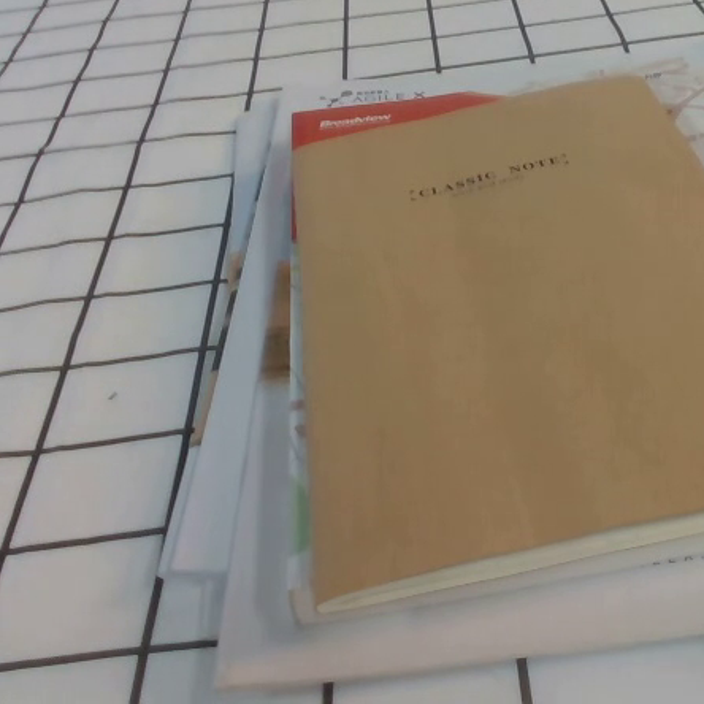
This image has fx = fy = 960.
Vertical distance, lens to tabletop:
9 inches.
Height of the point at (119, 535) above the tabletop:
0 inches.
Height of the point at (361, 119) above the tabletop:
1 inch.
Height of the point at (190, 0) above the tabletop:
0 inches.
